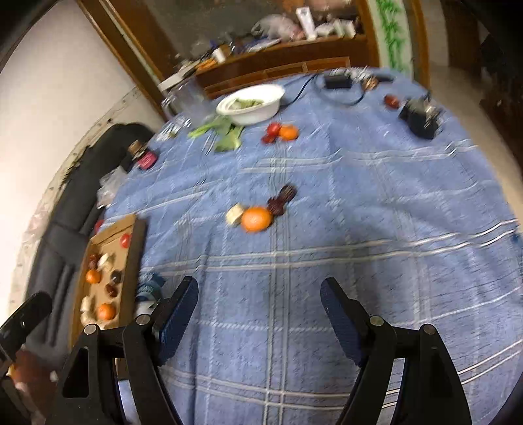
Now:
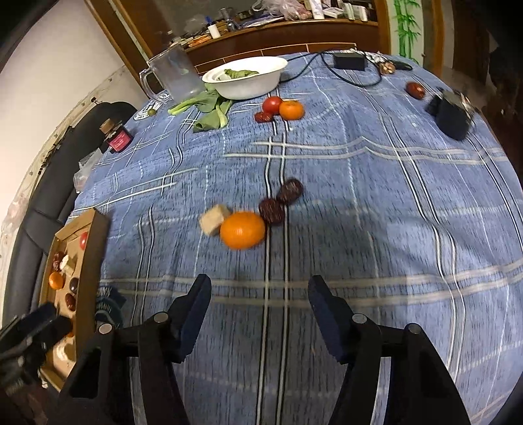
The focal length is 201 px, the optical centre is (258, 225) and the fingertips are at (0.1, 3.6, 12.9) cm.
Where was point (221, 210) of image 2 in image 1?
[242, 207]
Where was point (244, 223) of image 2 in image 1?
[257, 215]
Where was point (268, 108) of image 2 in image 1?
[271, 132]
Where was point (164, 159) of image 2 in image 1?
[192, 174]
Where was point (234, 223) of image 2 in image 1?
[250, 213]
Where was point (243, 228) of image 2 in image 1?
[257, 216]
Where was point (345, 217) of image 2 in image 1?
[326, 206]
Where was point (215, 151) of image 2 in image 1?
[234, 166]
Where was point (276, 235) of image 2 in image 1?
[280, 221]
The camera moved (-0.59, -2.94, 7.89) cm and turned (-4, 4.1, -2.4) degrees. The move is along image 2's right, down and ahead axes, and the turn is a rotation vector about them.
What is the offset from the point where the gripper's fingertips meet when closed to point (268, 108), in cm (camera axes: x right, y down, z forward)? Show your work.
Same point in image 1: (271, 132)
Lens distortion: too large to triangulate
Estimated depth: about 24.2 cm
Right of the camera: about 1.4 cm
Down from the camera: about -16.0 cm
Offset = (right, down, depth) - fingertips = (1.4, -16.0, 24.2) - (0.1, 3.6, 12.9) = (1.3, -19.6, 11.3) cm
If I closed now, would that point be between the fingertips? no
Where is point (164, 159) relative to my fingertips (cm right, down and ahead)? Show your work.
Same point in image 1: (192, 174)
Lens distortion: too large to triangulate
Estimated depth: about 27.6 cm
Right of the camera: about -14.5 cm
Down from the camera: about -10.2 cm
Offset = (right, down, depth) - fingertips = (-14.5, -10.2, 27.6) - (0.1, 3.6, 12.9) = (-14.6, -13.8, 14.7) cm
If I closed now, would that point be between the fingertips? no
